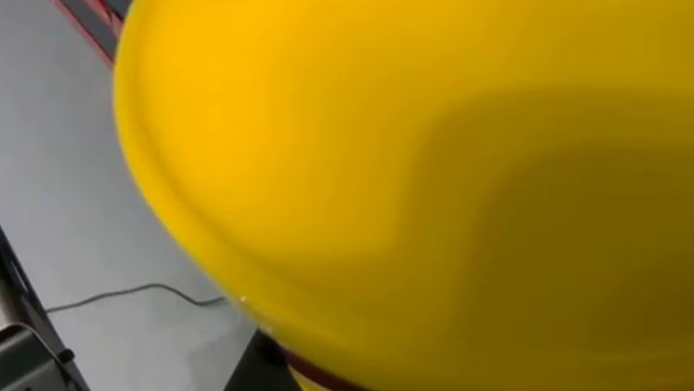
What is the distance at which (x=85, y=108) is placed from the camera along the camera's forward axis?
5.332 ft

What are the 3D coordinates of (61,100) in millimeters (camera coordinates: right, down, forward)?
(-823, -274, 1653)

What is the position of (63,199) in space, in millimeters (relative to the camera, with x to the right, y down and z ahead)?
(-748, 14, 1493)

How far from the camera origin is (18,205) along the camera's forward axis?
1.51 m

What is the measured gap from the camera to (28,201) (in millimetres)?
1512

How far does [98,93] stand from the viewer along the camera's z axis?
1640mm

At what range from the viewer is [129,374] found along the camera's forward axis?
4.071 feet

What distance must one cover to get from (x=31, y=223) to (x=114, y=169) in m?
0.25

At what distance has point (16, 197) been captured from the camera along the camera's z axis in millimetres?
1521

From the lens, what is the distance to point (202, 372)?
120.3 cm

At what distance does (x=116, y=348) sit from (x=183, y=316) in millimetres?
171

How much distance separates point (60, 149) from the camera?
5.152 ft

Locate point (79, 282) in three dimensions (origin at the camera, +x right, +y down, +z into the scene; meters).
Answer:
(-0.657, 0.220, 1.374)

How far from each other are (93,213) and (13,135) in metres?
0.39

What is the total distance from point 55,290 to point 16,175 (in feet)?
1.27

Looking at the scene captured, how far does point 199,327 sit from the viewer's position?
4.107 ft
